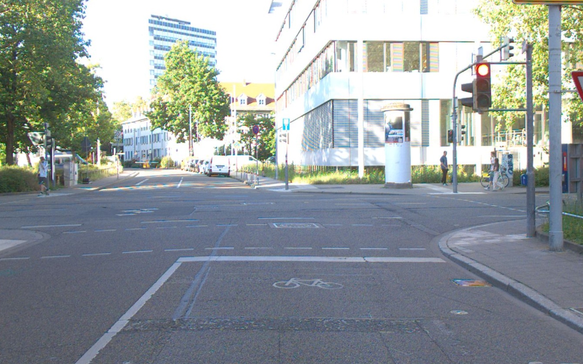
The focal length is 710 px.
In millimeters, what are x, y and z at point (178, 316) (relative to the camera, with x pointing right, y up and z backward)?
(-1121, -1270, -7093)

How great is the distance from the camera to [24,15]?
33.4 meters

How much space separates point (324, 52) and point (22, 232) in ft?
119

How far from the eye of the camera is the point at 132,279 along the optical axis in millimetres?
9583

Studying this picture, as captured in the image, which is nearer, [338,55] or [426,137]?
[426,137]

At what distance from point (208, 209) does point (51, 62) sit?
86.1 feet

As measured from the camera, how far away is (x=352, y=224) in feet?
55.2

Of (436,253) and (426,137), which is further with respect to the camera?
(426,137)

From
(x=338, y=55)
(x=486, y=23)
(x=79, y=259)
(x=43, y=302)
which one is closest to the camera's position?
(x=43, y=302)

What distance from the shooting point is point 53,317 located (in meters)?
7.43

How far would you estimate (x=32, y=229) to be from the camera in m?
17.6

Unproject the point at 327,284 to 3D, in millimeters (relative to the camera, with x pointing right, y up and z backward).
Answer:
(462, -1243, -9015)

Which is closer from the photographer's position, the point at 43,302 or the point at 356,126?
the point at 43,302

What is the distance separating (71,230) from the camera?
56.0ft

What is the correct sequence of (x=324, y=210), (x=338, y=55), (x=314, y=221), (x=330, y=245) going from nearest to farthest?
(x=330, y=245) → (x=314, y=221) → (x=324, y=210) → (x=338, y=55)

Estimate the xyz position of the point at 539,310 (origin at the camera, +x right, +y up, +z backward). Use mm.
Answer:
(2760, -1355, -7805)

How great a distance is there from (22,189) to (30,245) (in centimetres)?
2345

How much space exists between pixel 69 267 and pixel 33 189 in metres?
28.2

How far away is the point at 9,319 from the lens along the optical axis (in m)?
7.47

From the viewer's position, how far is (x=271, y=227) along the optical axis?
634 inches

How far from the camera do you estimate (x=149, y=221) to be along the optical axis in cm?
1835

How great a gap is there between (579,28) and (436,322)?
103ft

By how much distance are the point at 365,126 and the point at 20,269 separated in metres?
37.6
